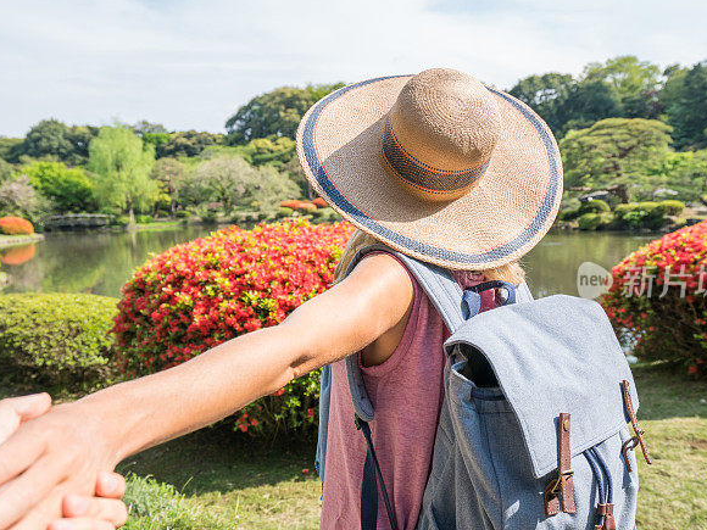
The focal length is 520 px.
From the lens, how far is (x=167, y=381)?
61 cm

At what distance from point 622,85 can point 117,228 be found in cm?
4385

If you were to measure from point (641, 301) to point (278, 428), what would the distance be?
151 inches

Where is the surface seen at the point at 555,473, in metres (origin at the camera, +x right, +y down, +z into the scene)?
(0.33, 0.34, 0.84)

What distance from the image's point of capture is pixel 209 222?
38.8 metres

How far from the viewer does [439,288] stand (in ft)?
3.14

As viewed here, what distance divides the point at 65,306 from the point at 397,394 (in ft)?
19.6

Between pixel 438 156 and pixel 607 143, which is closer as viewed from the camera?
pixel 438 156

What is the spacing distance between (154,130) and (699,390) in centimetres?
6767

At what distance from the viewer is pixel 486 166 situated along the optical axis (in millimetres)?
1200

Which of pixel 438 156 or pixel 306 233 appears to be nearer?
pixel 438 156

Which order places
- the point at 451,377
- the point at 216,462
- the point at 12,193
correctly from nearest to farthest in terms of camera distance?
the point at 451,377, the point at 216,462, the point at 12,193

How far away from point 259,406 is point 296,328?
10.6 feet

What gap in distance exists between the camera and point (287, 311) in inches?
141

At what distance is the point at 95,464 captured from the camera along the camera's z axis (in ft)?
1.67

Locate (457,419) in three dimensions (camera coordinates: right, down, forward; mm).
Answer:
(169, 250, 827)

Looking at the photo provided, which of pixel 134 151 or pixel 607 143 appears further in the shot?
pixel 134 151

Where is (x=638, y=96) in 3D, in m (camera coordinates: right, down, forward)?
(22.35, -13.17, 40.77)

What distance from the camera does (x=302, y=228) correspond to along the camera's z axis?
443 centimetres

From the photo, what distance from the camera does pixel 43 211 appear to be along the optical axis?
3775 cm

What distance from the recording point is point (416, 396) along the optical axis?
98 centimetres

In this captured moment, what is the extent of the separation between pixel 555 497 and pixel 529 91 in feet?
162

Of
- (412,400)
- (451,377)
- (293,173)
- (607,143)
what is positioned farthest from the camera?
(293,173)
